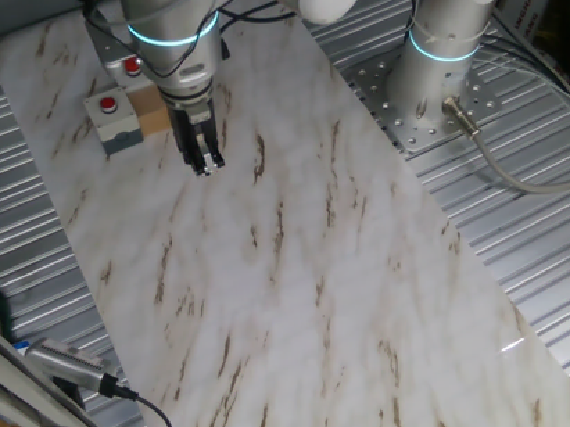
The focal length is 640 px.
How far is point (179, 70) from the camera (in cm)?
70.6
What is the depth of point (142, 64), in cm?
72.1
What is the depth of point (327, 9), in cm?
63.2
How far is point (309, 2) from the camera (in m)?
0.621
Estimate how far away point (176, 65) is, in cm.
70.0
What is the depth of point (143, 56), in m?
0.701
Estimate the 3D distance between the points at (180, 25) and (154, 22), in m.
0.026
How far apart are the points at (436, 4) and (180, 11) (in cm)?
52.0
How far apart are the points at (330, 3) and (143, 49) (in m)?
0.210
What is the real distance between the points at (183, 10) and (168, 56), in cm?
6.4
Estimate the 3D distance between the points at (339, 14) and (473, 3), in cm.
41.4
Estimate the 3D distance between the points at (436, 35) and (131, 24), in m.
0.567
